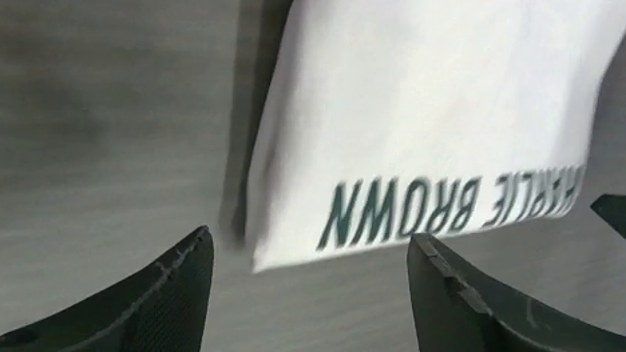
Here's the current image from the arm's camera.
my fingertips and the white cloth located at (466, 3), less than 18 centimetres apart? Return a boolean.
True
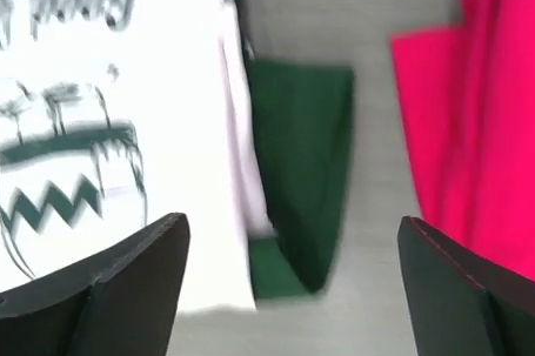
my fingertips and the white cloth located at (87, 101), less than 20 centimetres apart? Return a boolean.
True
